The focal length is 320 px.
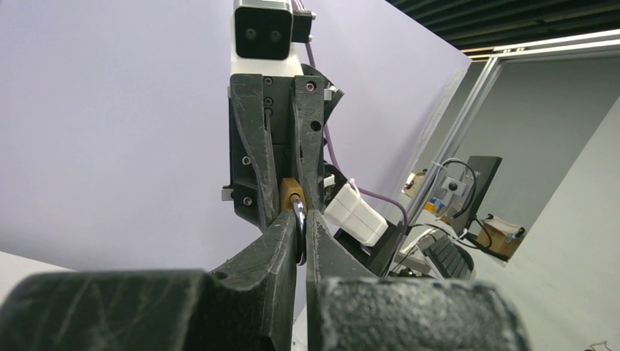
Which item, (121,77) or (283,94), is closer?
(283,94)

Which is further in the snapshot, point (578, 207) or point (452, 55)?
point (578, 207)

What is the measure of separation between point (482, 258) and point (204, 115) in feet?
8.849

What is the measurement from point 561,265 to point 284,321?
2670 millimetres

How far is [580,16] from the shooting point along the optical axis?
7.749 feet

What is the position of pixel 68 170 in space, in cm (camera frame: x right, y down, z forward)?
(-57.7, -1.9, 73.6)

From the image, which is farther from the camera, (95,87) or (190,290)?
(95,87)

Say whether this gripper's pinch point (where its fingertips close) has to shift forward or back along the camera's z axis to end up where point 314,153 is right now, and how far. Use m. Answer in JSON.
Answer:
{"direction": "forward", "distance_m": 0.052}

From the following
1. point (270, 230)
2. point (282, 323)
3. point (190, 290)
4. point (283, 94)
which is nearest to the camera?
point (190, 290)

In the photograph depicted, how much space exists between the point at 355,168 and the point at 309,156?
752 mm

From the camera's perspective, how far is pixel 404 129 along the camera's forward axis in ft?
3.080

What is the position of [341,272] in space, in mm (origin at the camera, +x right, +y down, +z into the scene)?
(7, 23, 79)

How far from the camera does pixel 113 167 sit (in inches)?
29.72

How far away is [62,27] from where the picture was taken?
655 millimetres

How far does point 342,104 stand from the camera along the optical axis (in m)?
0.871

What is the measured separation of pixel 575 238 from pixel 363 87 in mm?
2109

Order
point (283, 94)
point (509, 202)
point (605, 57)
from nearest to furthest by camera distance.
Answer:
point (283, 94), point (605, 57), point (509, 202)

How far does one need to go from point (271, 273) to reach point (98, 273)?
44 millimetres

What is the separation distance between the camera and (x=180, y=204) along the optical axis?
0.814 meters

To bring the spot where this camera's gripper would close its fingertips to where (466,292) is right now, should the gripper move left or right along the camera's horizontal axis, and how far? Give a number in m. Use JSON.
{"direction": "right", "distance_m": 0.021}

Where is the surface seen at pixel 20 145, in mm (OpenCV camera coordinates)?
(-657, -74, 703)

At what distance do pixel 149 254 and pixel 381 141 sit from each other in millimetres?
712

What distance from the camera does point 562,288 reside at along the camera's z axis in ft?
6.711

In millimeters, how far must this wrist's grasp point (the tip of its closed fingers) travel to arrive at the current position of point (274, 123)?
107

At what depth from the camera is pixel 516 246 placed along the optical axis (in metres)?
2.482

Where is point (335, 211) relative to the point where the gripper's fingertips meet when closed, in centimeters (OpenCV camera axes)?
(3.3, 2.5, 25.6)

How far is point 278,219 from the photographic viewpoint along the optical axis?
12.6 cm
